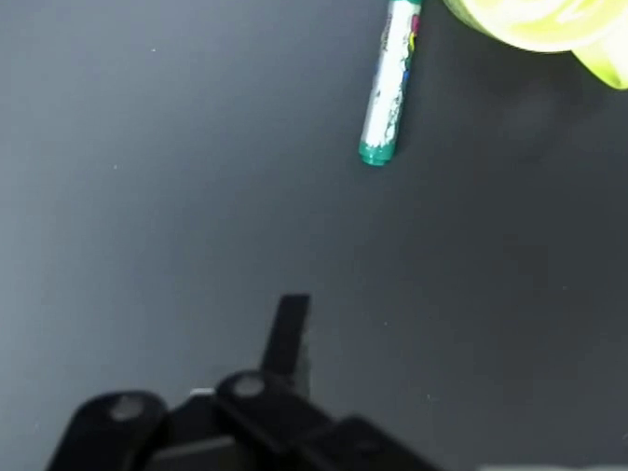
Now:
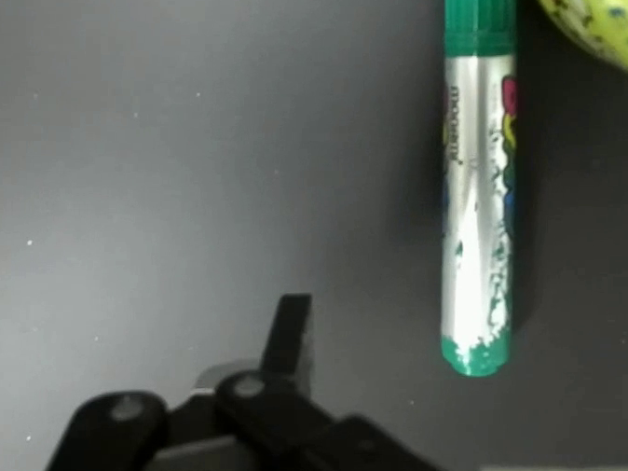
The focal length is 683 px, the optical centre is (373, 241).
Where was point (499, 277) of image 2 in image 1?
[395, 112]
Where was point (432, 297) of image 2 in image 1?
[359, 127]
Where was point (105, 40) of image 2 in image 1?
out of view
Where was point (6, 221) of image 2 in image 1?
[144, 36]
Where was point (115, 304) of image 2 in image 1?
[190, 96]
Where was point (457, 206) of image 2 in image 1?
[382, 72]
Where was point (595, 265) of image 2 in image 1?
[443, 126]
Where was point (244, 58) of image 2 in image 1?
out of view
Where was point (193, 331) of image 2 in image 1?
[228, 121]
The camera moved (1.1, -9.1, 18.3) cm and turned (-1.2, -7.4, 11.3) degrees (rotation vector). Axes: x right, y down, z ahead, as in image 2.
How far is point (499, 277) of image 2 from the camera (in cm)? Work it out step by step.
Same point in image 1: (395, 112)
Lens distortion: small
With the camera's turn undone = (395, 112) rotated by (1.2, 7.4, -11.3) degrees = (456, 85)
Shift in y = 85 - 277 = -192 px
Pixels from centre = 85 - 241 = -156 px
Depth = (focal length * move down - pixels from centre * move ahead) / shift = (683 * (-9.1) - (-156) * 18.3) / (-192) = (-6215.3 - (-2854.8)) / (-192) = -3360.5 / (-192) = 17.5 cm
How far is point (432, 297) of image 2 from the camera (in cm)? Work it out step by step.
Same point in image 1: (359, 127)
Lens distortion: small
With the camera's turn undone = (359, 127) rotated by (1.2, 7.4, -11.3) degrees = (423, 108)
Shift in y = 108 - 297 = -189 px
Pixels from centre = 108 - 241 = -133 px
Depth = (focal length * move down - pixels from centre * move ahead) / shift = (683 * (-9.1) - (-133) * 18.3) / (-189) = (-6215.3 - (-2433.9)) / (-189) = -3781.4 / (-189) = 20.0 cm
